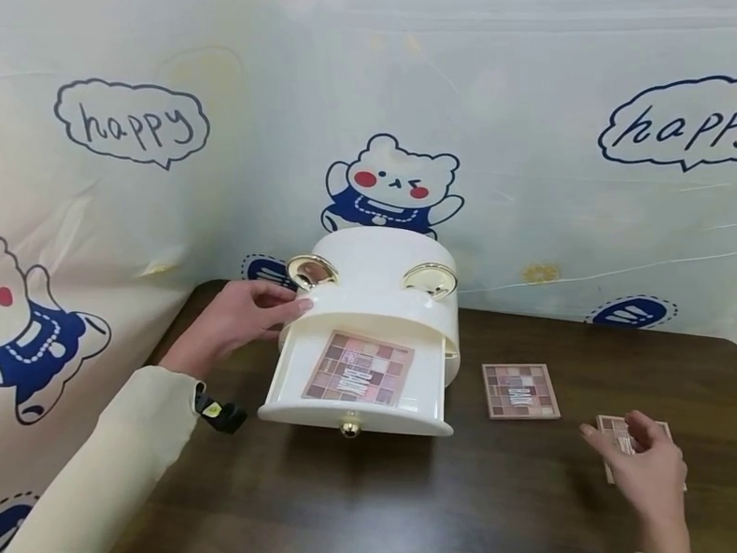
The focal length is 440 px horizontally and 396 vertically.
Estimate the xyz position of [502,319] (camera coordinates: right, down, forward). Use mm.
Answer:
(256, 91, 819)

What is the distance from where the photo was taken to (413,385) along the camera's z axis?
1.613ft

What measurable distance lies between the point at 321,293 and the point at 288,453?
270 mm

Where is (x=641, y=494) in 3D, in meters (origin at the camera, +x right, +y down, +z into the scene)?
(0.272, 0.241, 0.407)

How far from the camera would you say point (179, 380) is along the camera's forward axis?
0.418m

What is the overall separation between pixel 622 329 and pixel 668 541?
19.48 inches

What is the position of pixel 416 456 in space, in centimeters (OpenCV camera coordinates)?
(6.8, 28.4, 60.7)

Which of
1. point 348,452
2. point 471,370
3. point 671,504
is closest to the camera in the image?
point 671,504

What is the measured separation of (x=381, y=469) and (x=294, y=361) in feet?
0.734

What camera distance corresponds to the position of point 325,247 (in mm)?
627

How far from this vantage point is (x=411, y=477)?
586mm

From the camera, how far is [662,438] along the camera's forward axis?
45.9 centimetres

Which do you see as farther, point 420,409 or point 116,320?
point 116,320

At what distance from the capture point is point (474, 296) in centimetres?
77.0

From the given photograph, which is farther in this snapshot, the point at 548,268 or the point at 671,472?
the point at 548,268

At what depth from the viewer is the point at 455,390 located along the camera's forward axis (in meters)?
0.696

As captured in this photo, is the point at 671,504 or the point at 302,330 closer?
the point at 671,504

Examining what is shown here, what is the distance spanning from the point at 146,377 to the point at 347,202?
0.355 metres

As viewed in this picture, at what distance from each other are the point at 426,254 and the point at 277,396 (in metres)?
0.277

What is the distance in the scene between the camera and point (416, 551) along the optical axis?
1.689ft

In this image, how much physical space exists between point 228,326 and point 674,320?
716 mm

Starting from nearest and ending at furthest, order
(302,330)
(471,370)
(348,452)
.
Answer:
(302,330) < (348,452) < (471,370)

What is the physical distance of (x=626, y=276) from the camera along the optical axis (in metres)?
0.657
